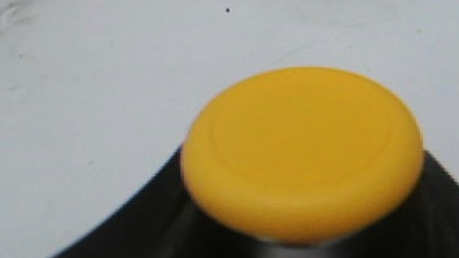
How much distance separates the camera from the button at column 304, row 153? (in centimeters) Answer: 9.7cm
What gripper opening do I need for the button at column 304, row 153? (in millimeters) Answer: 38mm
